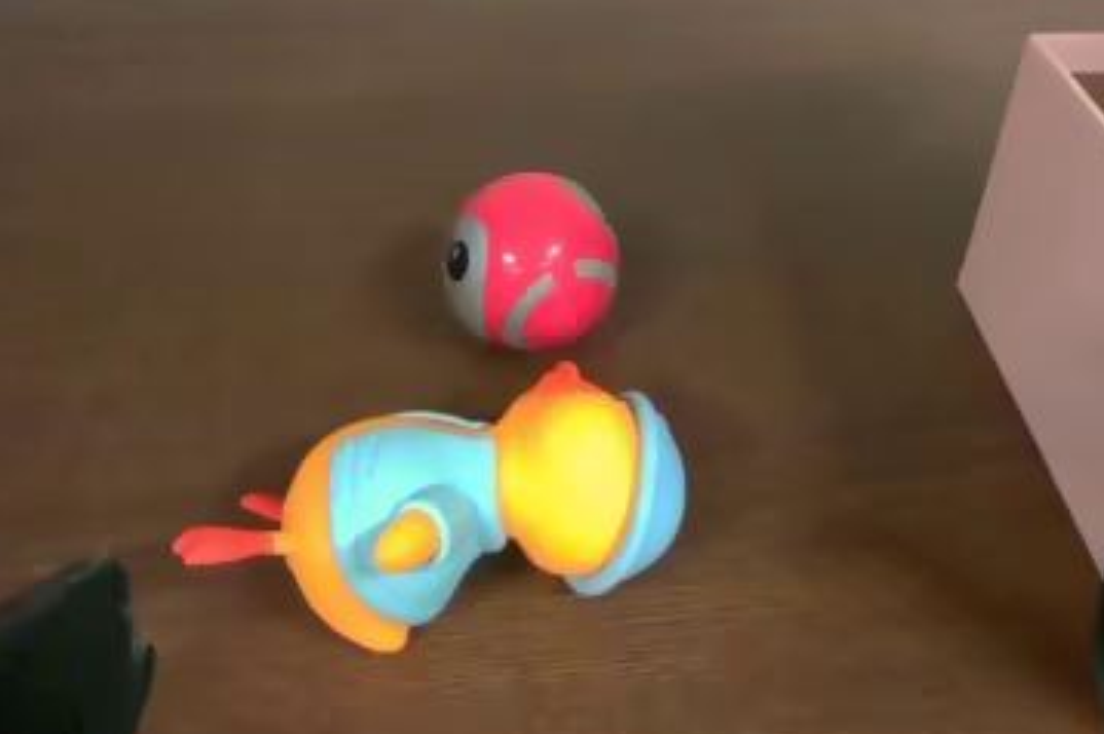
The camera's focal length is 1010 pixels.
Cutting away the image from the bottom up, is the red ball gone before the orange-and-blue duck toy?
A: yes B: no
B

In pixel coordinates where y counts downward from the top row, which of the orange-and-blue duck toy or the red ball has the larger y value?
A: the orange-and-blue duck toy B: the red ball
A

